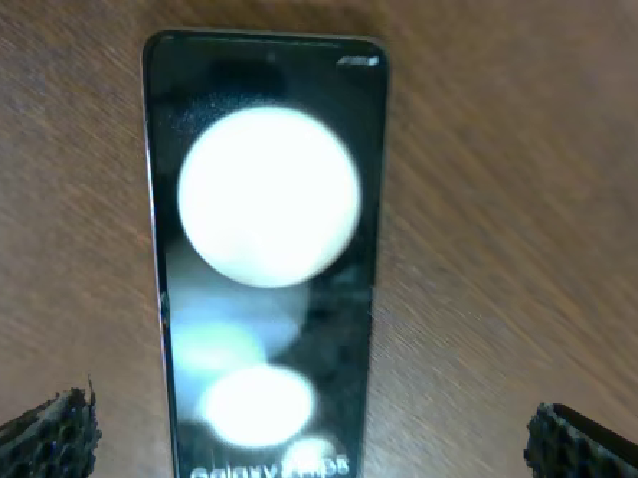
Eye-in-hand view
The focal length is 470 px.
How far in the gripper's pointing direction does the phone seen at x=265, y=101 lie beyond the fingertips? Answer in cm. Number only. 7
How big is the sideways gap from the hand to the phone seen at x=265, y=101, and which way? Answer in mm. 16 to the left
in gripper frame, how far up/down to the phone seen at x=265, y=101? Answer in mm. 53 up
